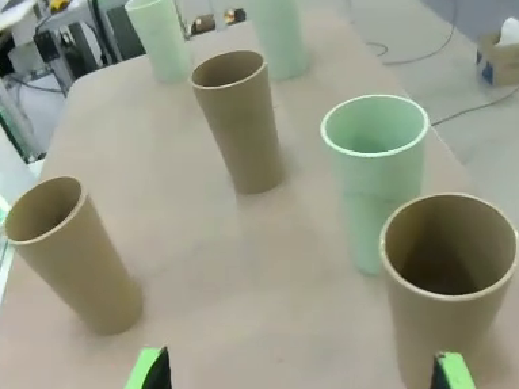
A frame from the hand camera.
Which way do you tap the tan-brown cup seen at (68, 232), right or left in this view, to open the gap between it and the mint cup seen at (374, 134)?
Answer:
left
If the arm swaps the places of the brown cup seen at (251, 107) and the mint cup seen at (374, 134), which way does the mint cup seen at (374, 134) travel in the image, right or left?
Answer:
left
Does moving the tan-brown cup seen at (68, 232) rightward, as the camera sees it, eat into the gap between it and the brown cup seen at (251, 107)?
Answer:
yes
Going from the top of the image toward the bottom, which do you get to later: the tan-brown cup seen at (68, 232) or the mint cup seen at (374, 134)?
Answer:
the tan-brown cup
